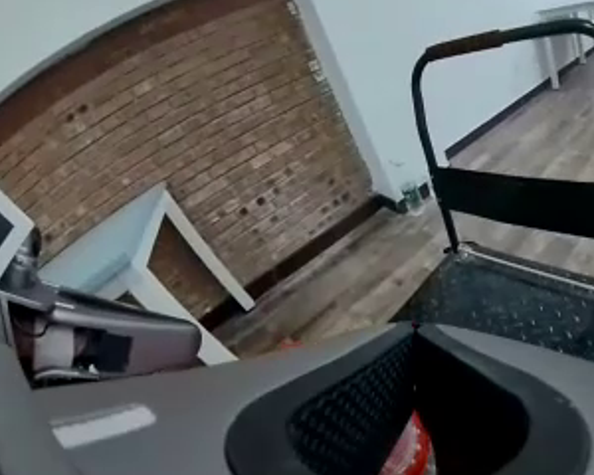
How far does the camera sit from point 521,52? 1.59 metres.
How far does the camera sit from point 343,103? 1.37 metres.
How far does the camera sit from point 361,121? 1.33 metres.
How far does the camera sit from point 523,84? 1.69 metres.
